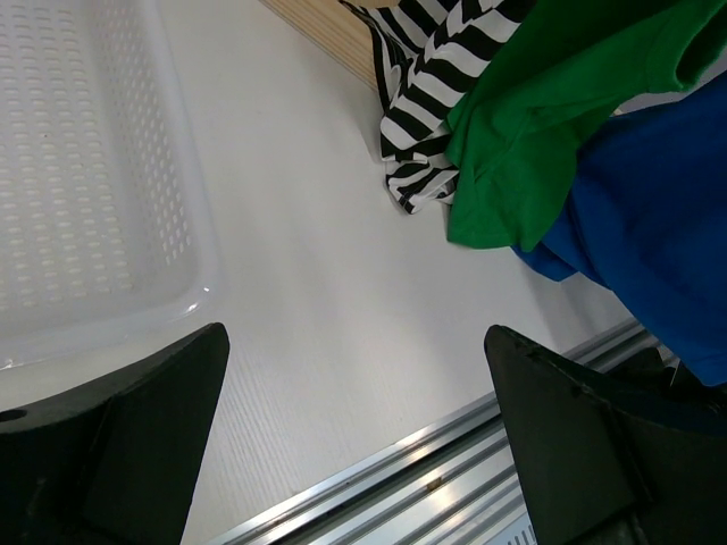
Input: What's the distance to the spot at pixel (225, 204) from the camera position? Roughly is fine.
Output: 40 centimeters
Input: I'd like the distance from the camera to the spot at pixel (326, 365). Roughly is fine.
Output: 41 centimeters
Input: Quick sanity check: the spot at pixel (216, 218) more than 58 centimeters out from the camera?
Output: No
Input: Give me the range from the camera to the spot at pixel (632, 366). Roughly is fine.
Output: 60 centimeters
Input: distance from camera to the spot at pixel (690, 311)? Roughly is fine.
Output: 42 centimeters
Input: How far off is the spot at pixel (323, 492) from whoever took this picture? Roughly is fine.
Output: 38 centimeters
